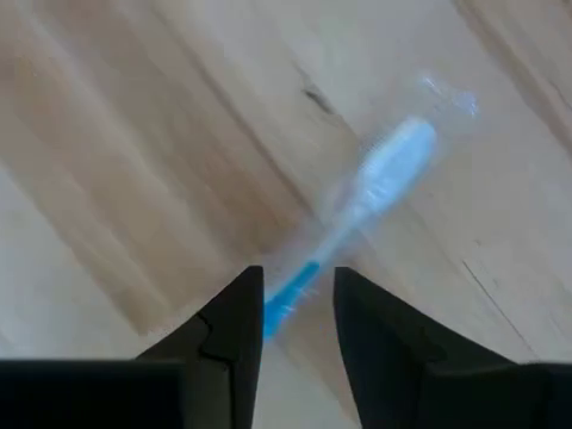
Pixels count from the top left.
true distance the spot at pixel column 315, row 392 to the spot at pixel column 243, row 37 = 12.7 cm
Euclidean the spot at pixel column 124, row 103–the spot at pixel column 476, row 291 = 13.8 cm
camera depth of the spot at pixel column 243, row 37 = 12.9 cm
